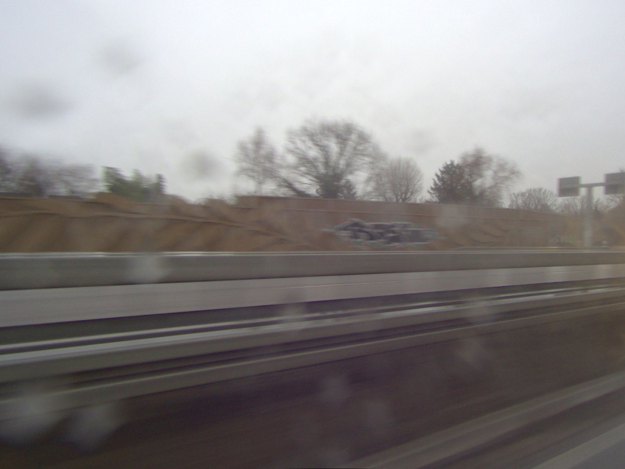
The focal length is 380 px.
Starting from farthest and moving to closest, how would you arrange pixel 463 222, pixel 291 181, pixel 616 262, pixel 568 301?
pixel 291 181
pixel 463 222
pixel 616 262
pixel 568 301

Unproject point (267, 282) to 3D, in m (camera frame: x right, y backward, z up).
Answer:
(-0.34, -2.96, -0.35)

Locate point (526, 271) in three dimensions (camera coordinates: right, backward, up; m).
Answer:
(2.86, -4.99, -0.48)

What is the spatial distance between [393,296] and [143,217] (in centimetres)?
2118

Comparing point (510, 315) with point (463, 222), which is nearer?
point (510, 315)

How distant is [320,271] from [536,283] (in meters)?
4.43

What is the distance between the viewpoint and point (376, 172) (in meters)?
47.1

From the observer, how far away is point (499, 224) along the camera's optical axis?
3158cm

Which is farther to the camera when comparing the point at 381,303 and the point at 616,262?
the point at 616,262

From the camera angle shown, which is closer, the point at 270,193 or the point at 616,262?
the point at 616,262

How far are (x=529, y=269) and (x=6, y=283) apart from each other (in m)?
5.28

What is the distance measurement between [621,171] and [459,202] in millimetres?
15127

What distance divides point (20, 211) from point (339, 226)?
18.0 meters

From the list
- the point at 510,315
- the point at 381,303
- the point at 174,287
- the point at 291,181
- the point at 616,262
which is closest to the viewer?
the point at 174,287

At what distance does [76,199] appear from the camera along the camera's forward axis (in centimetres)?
2151

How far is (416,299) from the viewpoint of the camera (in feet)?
14.8

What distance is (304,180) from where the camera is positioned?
48.7 m

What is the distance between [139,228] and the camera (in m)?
22.5

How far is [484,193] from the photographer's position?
167 ft

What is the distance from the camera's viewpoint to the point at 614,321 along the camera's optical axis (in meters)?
6.22

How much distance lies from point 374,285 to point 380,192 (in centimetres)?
4018

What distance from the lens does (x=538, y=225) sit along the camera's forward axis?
109 feet

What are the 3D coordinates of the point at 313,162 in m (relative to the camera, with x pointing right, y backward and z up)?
(0.22, -43.81, 7.91)
